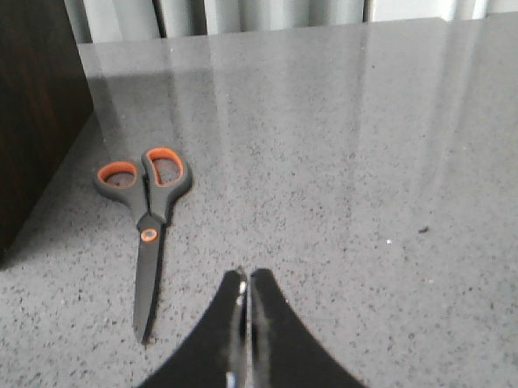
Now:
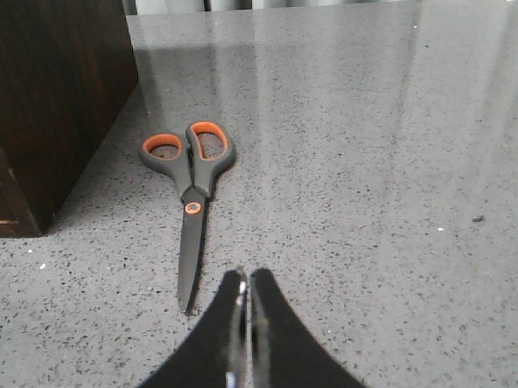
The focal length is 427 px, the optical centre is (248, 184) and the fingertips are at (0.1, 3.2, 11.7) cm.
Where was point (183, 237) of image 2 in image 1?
[139, 265]
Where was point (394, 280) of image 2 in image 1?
[346, 294]
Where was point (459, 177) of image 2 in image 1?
[405, 191]
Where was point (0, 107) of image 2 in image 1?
out of view
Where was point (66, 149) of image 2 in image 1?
[16, 183]
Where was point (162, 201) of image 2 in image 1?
[118, 229]
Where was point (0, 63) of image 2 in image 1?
out of view
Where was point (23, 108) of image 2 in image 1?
out of view
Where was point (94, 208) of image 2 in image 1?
[48, 241]
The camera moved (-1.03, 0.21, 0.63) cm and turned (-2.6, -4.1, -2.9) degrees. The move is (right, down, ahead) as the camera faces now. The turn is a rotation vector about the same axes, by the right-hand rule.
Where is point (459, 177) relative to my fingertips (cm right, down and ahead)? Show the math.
In image 1: (405, 191)
Lens distortion: small
Corrected for the turn = (405, 191) rotated by (2.6, 4.1, 2.9) degrees = (441, 180)
Disparity in x = 441 − 459 = -18 px
Pixels from centre = 441 − 248 = 193 px
Depth = (focal length × move right − pixels from centre × move ahead) ÷ disparity = (427 × (-1.03) − 193 × 0.63) ÷ (-18) = (-439.81 − 121.59) ÷ (-18) = -561.4 ÷ (-18) = 31.2 cm
Right of the camera ≈ 15.3 cm
Down from the camera ≈ -0.4 cm
From the fingertips = (right, down, depth) − fingertips = (15.3, -0.4, 31.2) − (0.1, 3.2, 11.7) = (15.2, -3.6, 19.5) cm
Between the fingers? no
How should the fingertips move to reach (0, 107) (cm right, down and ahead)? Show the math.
In image 1: out of view, so can't triangulate
Depth by eye ≈ 24.7 cm
Right of the camera ≈ -14.2 cm
Down from the camera ≈ -4.4 cm
From the fingertips = (right, down, depth) − fingertips = (-14.2, -4.4, 24.7) − (0.1, 3.2, 11.7) = (-14.3, -7.6, 13.0) cm
Between the fingers? no
